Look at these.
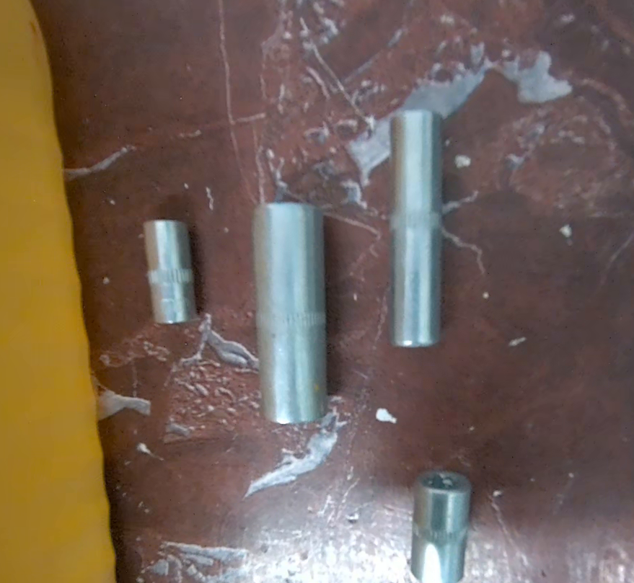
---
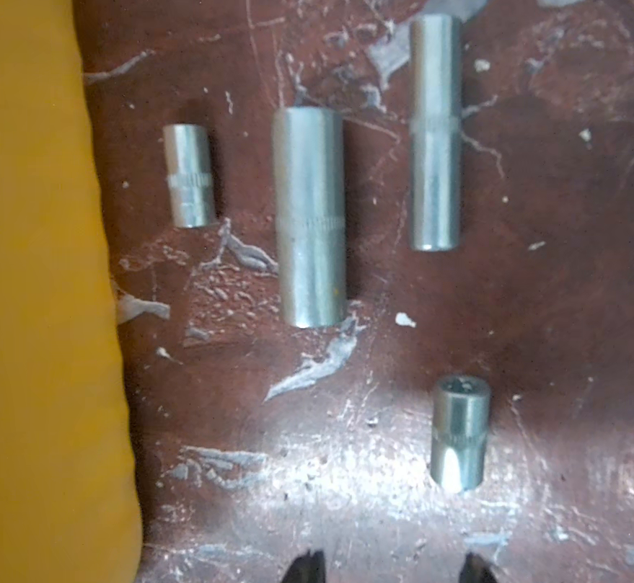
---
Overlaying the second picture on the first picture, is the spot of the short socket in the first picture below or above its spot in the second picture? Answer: below
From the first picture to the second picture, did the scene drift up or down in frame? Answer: up
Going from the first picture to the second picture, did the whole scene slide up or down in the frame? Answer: up
